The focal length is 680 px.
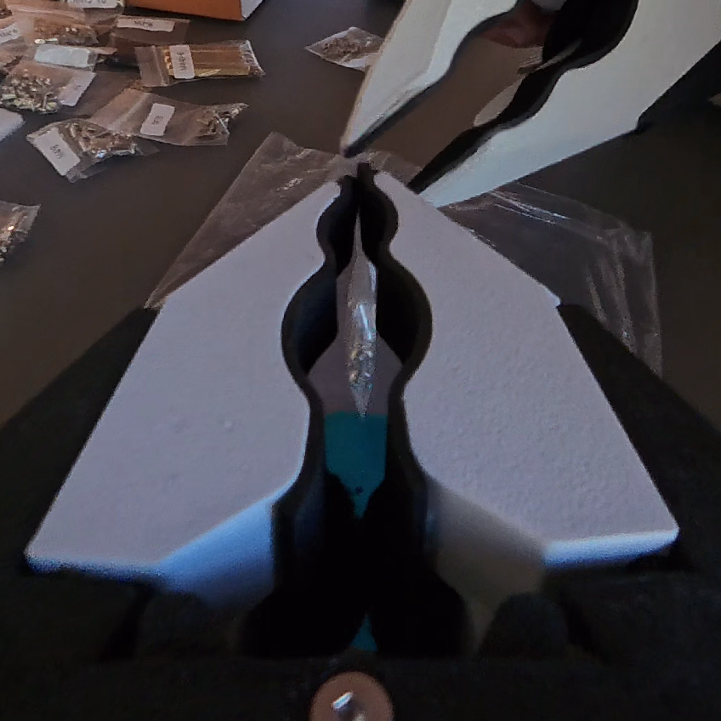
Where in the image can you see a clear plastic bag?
[257, 203]

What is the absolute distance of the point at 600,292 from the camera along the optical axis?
25.0 centimetres

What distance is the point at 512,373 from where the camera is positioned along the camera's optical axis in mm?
86

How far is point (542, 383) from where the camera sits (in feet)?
0.279

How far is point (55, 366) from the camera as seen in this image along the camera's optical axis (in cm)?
22.3

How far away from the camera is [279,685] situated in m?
0.057

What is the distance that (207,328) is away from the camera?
0.303 ft

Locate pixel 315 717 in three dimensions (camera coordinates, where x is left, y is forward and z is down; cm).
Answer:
(0.3, 5.6, 2.5)

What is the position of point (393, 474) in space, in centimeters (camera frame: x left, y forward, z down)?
(-0.4, 8.2, 1.2)

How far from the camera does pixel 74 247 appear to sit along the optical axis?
25.6 centimetres

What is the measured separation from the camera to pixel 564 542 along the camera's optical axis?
6.9cm
